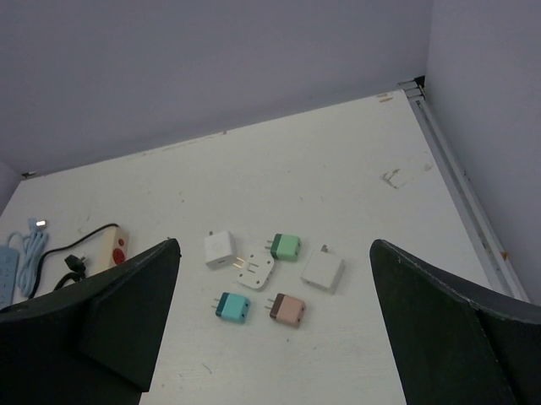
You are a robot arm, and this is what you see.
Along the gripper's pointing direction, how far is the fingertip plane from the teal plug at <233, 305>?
Roughly 5.5 in.
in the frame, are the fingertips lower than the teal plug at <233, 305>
No.
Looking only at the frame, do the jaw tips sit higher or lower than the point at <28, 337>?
Higher.
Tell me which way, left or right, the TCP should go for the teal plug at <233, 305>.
Left.
